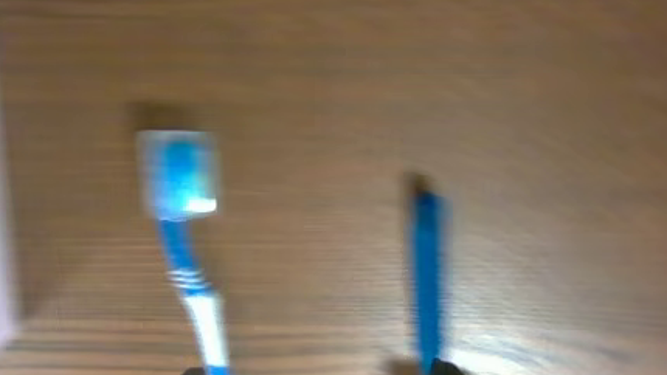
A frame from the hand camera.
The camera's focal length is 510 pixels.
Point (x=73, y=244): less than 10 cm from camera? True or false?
False
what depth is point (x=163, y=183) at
Around 21.0 cm
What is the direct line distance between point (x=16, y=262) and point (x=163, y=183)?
Around 8.3 cm
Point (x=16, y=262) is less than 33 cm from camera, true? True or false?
True
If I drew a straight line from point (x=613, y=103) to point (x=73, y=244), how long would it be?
Around 24.9 cm
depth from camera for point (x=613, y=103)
Around 22.9 cm
